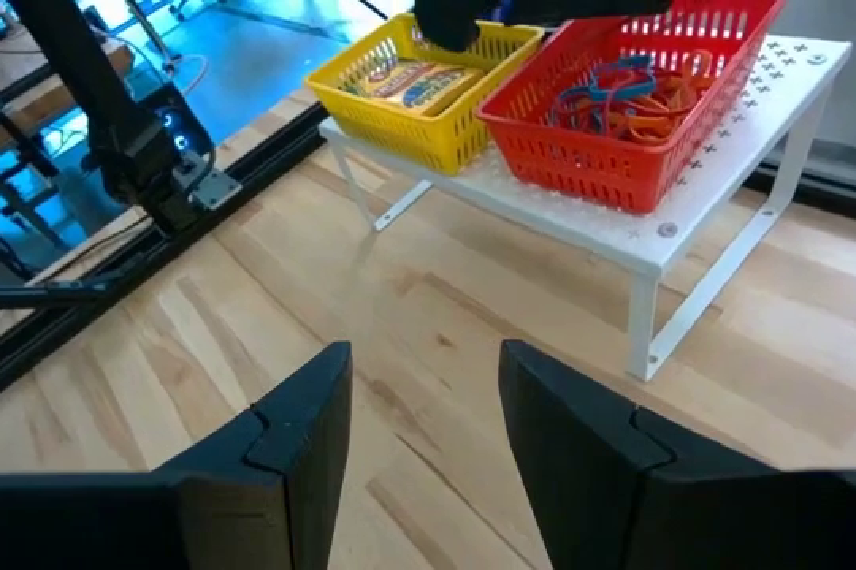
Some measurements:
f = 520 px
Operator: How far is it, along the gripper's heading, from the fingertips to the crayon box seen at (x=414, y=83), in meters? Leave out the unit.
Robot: 0.316
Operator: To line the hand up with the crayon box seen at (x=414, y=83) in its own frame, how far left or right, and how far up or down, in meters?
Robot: right: 0.009, up: 0.060
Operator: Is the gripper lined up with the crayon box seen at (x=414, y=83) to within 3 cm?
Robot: No
